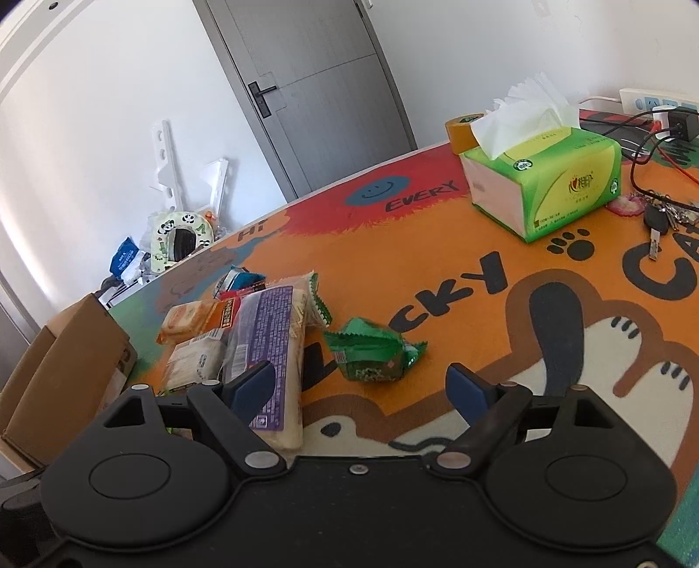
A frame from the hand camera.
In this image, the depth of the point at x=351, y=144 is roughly 180.5 centimetres.
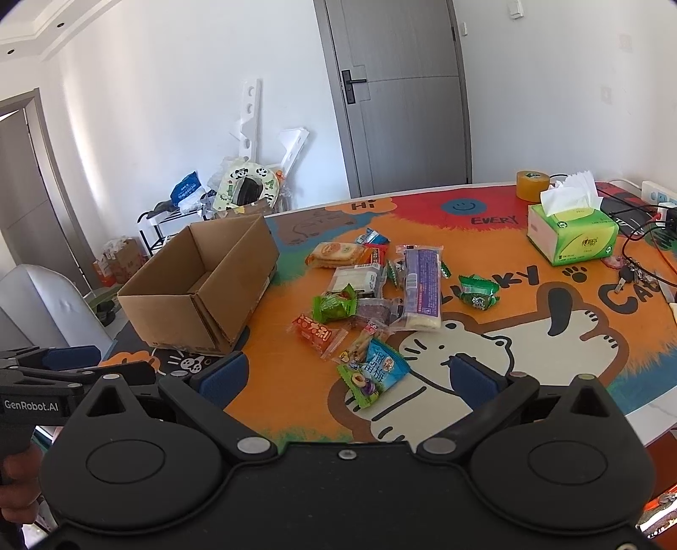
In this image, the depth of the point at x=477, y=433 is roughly 6.0 centimetres.
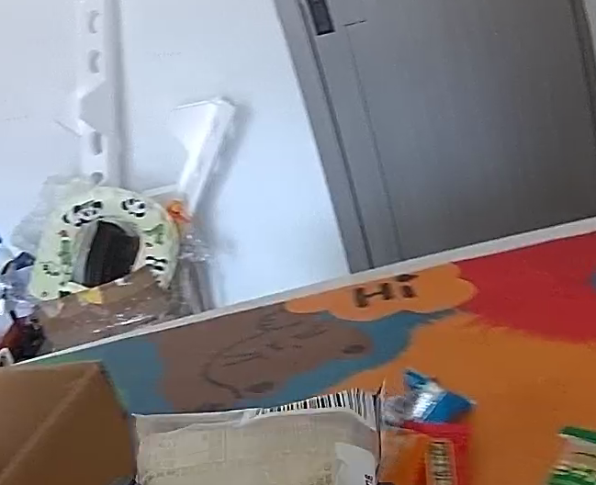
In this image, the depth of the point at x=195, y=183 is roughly 189.3 centimetres.
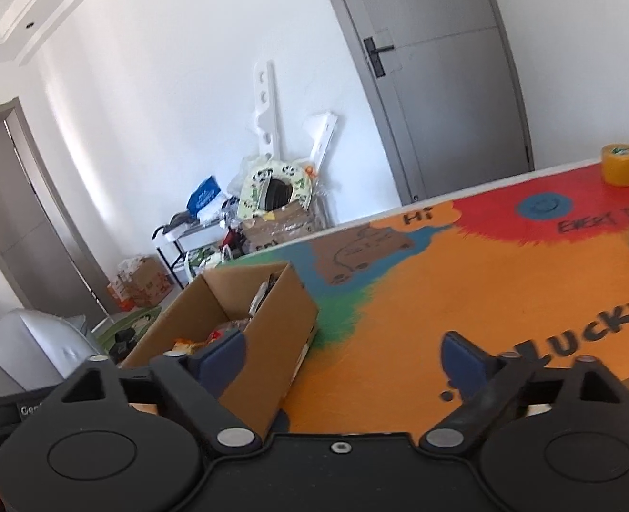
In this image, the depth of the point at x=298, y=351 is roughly 37.7 centimetres.
